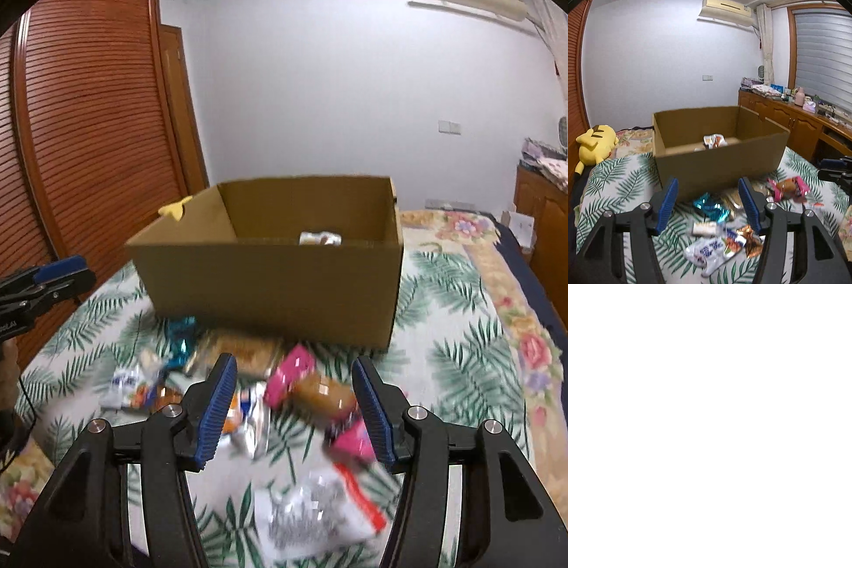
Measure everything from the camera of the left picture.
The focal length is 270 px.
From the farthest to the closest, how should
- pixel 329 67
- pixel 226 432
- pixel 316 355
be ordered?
1. pixel 329 67
2. pixel 316 355
3. pixel 226 432

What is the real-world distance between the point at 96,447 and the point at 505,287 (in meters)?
0.976

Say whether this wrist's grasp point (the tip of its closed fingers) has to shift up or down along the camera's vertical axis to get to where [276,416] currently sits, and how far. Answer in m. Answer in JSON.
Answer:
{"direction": "down", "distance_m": 0.079}

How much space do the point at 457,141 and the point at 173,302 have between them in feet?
6.705

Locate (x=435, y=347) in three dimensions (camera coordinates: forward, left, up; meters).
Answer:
(0.249, -0.162, -0.068)

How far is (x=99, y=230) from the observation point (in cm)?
78.5

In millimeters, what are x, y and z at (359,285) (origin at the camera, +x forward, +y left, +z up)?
(220, -63, -1)

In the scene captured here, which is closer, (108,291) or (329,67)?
(108,291)

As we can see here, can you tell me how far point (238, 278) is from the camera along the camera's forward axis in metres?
0.255

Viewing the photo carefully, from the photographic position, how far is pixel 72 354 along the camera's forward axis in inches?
12.24

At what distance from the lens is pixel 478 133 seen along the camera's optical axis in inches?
51.67

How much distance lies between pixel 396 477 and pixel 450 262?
0.340 metres

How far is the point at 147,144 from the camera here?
0.933 metres

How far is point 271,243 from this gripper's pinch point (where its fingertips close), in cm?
11.9

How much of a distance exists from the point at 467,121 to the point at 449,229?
1.102 metres

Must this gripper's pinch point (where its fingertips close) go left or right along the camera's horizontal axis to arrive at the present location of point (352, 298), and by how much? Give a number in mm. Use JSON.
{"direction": "right", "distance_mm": 55}

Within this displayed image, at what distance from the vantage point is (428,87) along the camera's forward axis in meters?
1.270

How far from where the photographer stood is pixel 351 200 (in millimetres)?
401

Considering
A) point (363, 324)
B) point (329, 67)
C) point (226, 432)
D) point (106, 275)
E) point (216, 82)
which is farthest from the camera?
point (216, 82)

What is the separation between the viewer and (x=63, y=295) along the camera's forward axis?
6.11 inches

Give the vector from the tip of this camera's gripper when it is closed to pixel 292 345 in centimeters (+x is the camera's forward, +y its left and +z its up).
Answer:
(16.0, -0.3, -2.7)

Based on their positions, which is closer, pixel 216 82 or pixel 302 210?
pixel 302 210

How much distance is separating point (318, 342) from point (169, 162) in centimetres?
117.1

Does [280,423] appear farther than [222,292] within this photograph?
No

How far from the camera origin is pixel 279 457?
0.612 ft

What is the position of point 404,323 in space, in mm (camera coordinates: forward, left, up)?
(286, -140, -46)
